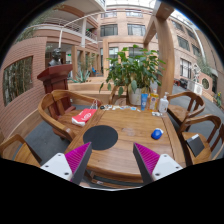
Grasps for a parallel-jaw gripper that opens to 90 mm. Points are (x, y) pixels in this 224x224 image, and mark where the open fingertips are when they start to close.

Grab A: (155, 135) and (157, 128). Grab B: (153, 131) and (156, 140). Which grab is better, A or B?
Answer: B

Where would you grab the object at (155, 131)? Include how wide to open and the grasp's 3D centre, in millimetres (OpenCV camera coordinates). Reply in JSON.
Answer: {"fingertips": [[150, 133], [162, 137]], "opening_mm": 87, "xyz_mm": [279, 150, 488]}

